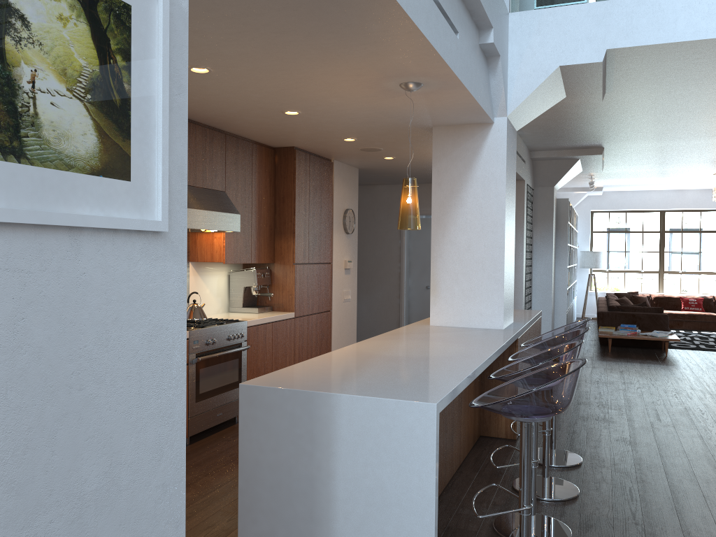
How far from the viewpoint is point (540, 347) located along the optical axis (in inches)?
159

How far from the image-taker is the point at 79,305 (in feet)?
3.42

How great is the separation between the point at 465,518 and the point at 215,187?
329 centimetres

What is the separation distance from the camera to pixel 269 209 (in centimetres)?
610

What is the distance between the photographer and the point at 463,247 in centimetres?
503

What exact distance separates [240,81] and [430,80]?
1.17 metres

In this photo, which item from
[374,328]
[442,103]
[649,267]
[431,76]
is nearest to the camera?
[431,76]

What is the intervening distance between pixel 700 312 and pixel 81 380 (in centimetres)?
1391

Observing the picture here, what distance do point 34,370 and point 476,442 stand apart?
4.24m

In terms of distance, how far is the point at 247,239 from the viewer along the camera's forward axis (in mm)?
5740

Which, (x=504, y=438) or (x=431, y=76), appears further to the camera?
(x=504, y=438)

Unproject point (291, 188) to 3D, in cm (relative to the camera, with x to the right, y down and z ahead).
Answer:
(-65, -79, 613)

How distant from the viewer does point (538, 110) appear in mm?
5375

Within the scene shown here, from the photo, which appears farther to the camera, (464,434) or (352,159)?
(352,159)

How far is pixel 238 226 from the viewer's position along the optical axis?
5.30m

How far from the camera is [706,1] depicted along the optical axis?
4368mm

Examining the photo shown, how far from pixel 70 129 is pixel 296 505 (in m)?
2.08

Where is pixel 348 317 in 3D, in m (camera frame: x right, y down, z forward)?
(-0.11, 0.59, 7.44)

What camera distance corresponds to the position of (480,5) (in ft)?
12.6

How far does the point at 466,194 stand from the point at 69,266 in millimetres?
4256

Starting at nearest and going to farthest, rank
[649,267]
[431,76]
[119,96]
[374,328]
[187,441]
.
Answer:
1. [119,96]
2. [431,76]
3. [187,441]
4. [374,328]
5. [649,267]

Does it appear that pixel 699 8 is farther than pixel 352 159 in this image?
No

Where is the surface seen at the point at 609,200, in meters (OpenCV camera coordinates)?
(5.89, -1.60, 14.52)
